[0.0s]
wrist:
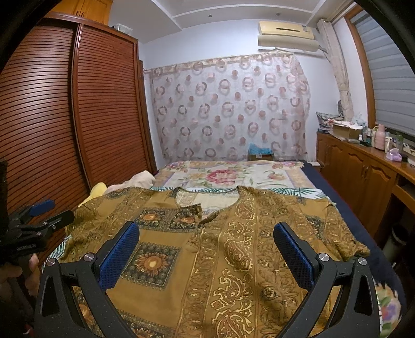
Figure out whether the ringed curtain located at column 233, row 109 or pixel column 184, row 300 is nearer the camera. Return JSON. {"result": "pixel column 184, row 300"}
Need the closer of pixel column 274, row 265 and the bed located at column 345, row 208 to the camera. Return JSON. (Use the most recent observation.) {"result": "pixel column 274, row 265"}
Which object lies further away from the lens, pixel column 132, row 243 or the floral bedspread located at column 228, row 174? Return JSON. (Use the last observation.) {"result": "floral bedspread located at column 228, row 174"}
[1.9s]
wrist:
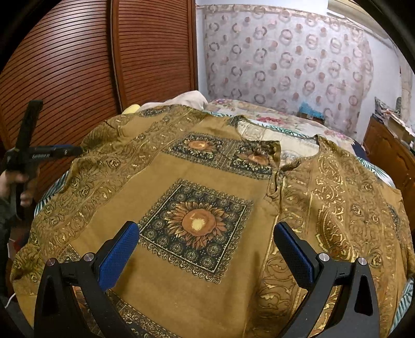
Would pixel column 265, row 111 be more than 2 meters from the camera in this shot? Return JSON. {"result": false}
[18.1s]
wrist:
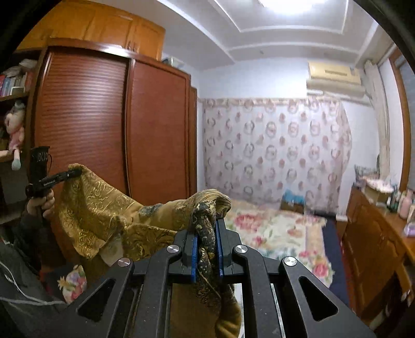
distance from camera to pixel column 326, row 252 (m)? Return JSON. {"result_m": 0.903}
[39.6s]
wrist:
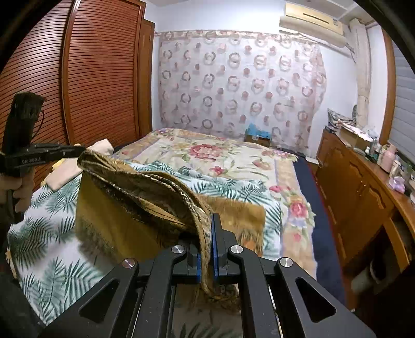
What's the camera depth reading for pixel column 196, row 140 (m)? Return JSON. {"result_m": 1.397}
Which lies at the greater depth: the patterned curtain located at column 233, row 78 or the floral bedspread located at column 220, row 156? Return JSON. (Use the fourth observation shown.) {"result": "patterned curtain"}
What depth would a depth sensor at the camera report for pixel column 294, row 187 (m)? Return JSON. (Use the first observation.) {"result_m": 1.002}
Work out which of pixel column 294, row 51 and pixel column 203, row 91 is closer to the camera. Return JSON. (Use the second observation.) {"result": "pixel column 294, row 51"}
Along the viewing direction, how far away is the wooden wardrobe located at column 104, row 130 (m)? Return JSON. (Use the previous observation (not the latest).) {"result_m": 0.929}
